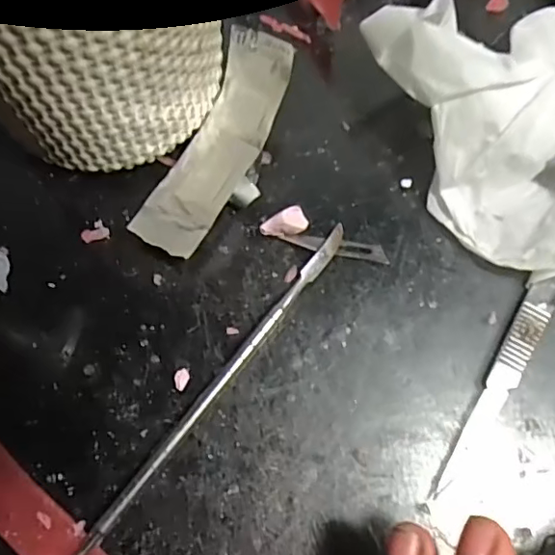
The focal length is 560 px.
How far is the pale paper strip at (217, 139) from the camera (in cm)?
20.1
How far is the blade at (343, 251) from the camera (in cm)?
20.0
